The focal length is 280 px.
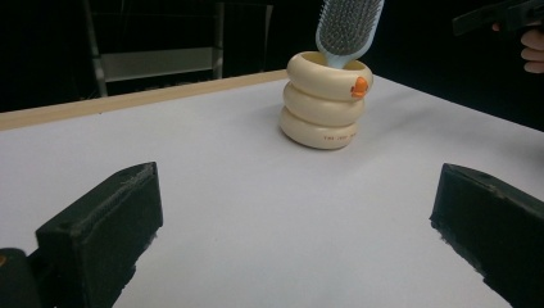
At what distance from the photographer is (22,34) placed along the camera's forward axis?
3.371ft

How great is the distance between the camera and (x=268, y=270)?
200mm

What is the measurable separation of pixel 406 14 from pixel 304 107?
67.3 centimetres

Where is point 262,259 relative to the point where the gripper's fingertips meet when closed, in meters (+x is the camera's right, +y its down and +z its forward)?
(-0.017, 0.071, 0.093)

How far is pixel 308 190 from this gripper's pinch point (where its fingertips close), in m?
0.173

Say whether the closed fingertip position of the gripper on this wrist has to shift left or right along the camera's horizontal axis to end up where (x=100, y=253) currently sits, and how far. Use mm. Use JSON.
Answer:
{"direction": "left", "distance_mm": 45}

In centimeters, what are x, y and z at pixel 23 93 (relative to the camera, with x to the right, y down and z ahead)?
(-101.9, -25.1, 113.4)

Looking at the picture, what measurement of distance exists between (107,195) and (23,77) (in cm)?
145.0

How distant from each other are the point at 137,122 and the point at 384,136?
1.114ft

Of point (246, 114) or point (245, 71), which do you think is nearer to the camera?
point (246, 114)

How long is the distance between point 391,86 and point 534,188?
354 mm

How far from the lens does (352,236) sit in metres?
0.238

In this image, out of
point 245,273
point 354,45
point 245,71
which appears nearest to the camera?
point 245,273

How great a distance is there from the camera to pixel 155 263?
192mm

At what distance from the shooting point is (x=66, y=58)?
1134 millimetres

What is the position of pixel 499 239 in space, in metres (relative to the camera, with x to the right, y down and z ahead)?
(0.056, 0.021, 0.068)

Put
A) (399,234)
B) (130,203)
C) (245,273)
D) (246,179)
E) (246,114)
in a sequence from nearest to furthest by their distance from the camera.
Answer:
1. (130,203)
2. (245,273)
3. (399,234)
4. (246,179)
5. (246,114)

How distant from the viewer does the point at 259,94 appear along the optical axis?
0.487 meters

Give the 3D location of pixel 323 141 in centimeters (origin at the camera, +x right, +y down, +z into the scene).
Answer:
(6.2, -1.5, 33.3)

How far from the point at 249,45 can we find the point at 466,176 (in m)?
2.164

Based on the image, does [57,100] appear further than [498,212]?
Yes

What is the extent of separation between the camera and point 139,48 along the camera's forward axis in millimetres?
1640

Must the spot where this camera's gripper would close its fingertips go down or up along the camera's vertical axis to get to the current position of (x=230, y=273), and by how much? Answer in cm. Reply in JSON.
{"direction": "down", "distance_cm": 7.6}

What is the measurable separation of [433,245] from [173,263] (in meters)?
0.215

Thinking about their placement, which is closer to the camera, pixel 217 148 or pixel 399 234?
pixel 399 234

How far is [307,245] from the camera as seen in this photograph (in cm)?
22.3

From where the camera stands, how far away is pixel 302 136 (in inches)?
13.27
